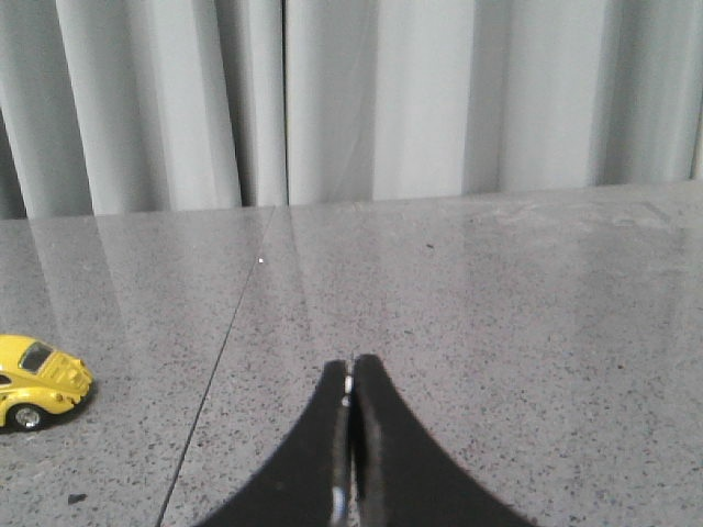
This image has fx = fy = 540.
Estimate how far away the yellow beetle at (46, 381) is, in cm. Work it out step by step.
Actual size ≈ 4.2 cm
Edge pixels: (46, 344), (46, 422)
Size in pixels = 422 - 344 = 78 px
Distance from the camera = focal length · actual size / size in pixels = 540 · 4.2 / 78 = 29.1 cm
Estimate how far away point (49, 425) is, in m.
0.29
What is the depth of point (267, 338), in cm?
36.1
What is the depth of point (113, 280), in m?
0.47
